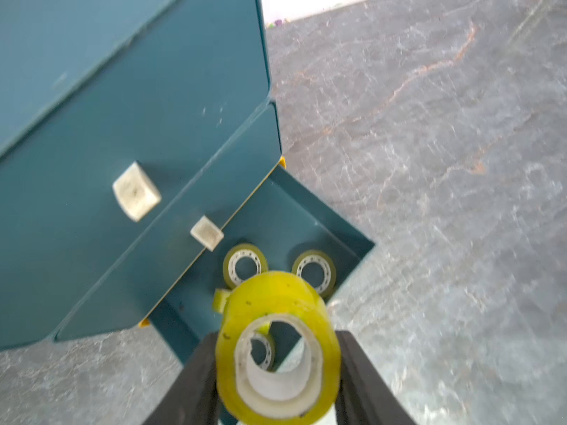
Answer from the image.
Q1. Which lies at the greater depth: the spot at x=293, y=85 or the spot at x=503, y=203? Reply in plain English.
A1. Depth comparison of the spot at x=293, y=85 and the spot at x=503, y=203: the farther is the spot at x=293, y=85.

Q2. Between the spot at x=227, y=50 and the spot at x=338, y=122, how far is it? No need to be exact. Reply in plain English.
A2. Between the spot at x=338, y=122 and the spot at x=227, y=50, the distance is 243 millimetres.

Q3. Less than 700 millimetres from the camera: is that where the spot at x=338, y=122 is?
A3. yes

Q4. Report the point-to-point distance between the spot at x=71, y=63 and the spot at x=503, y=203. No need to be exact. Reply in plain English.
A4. Straight-line distance, the spot at x=71, y=63 to the spot at x=503, y=203: 374 millimetres.

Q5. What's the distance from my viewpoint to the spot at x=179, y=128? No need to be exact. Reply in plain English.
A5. The camera is separated from the spot at x=179, y=128 by 111 millimetres.

